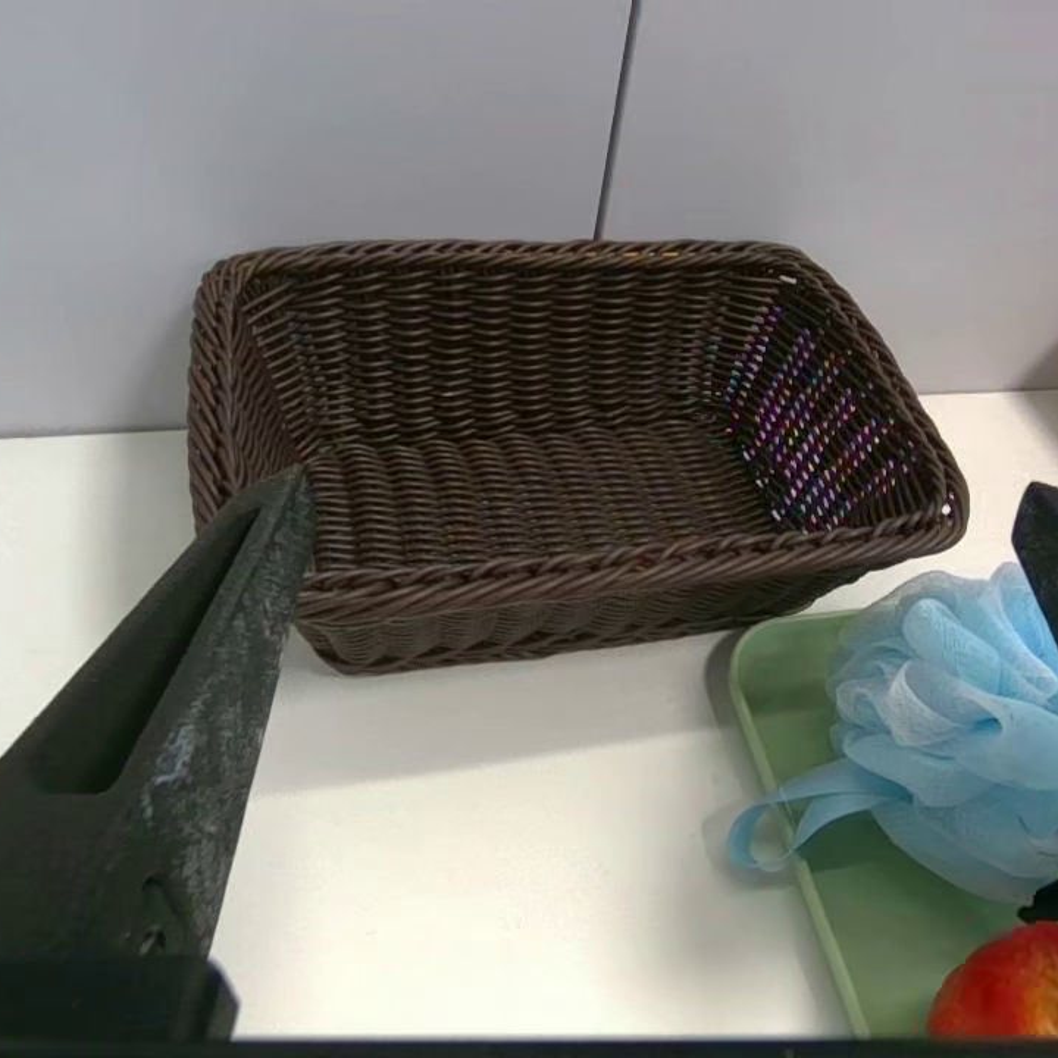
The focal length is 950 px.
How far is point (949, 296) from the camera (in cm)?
53.4
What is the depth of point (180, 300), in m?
0.429
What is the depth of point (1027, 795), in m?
0.312
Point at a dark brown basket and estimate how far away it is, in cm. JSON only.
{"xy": [606, 428], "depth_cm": 50.8}
